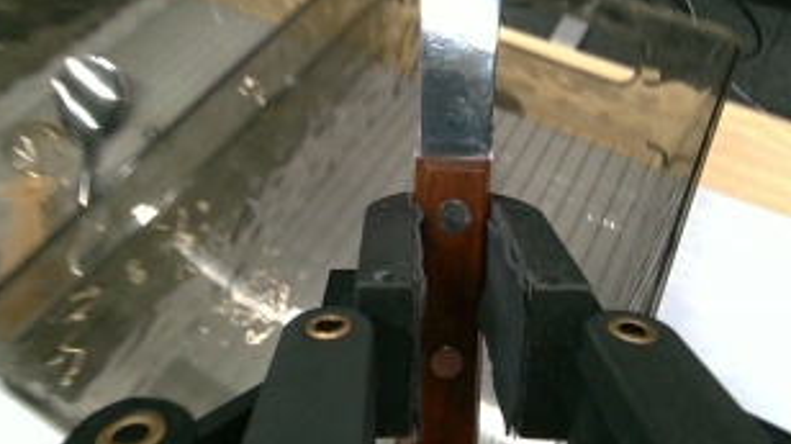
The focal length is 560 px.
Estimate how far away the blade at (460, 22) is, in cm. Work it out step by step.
Actual size ≈ 1.1 cm
Edges: (423, 21), (497, 24)
Size in pixels = √((497 − 423)² + (24 − 21)²) = 74 px
Distance from the camera = focal length × actual size ÷ size in pixels = 560 × 1.1 ÷ 74 = 8.3 cm
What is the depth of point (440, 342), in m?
0.09
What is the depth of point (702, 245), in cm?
26.2
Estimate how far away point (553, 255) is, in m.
0.08
